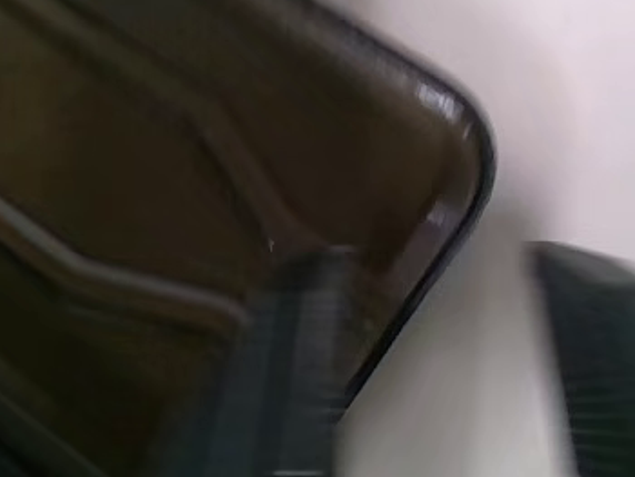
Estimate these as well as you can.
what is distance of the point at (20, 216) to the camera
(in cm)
10.7cm
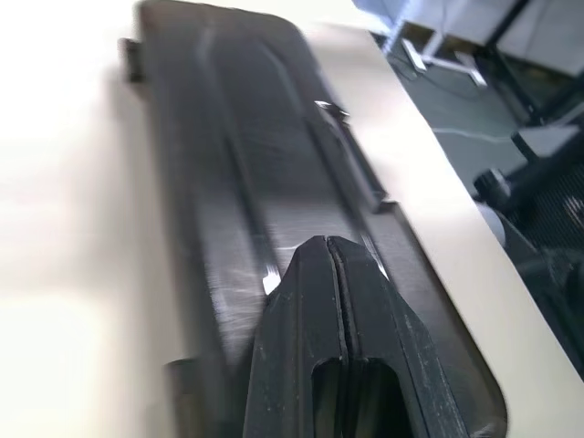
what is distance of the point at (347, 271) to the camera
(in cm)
7.6cm
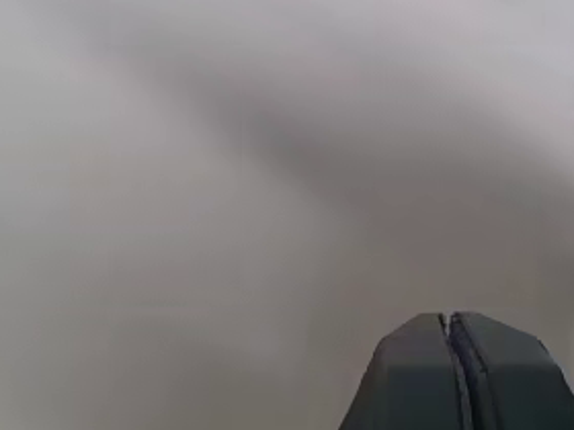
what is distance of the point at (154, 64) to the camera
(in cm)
21.0cm
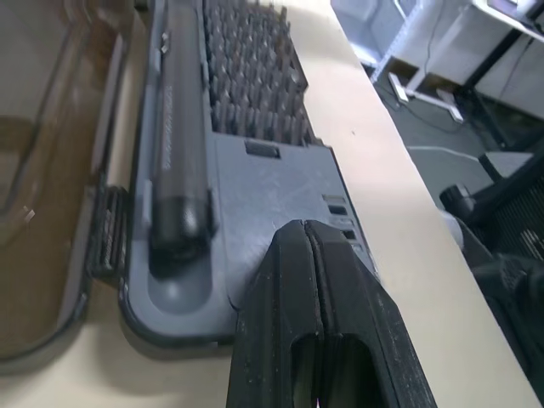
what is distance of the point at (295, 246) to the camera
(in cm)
7.6cm
